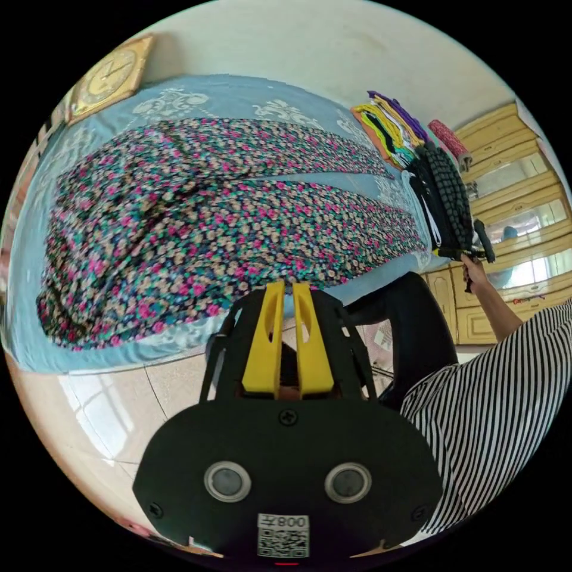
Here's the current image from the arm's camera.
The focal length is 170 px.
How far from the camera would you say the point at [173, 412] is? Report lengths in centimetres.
66.2 centimetres.
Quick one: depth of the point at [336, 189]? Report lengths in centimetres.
42.7 centimetres.
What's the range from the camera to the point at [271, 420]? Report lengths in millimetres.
46 millimetres.
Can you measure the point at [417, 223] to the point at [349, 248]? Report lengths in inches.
22.4 inches.
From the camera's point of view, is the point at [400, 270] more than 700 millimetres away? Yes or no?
No.
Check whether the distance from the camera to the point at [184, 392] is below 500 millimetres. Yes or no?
No.
